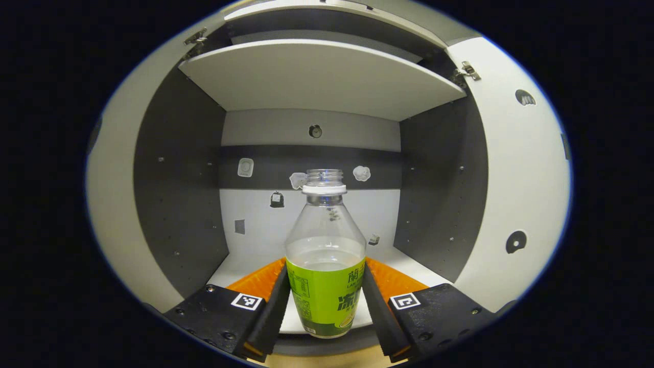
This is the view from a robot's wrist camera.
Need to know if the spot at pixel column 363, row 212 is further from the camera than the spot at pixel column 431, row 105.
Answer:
Yes
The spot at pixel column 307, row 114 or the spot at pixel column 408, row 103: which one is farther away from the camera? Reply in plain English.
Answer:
It would be the spot at pixel column 307, row 114.
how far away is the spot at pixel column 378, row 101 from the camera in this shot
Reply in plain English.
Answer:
About 0.308 m.
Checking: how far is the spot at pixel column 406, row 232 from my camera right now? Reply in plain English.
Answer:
Around 0.399 m.
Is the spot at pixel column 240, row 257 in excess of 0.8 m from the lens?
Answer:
No
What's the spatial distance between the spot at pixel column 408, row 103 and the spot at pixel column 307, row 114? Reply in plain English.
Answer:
It's about 0.245 m.
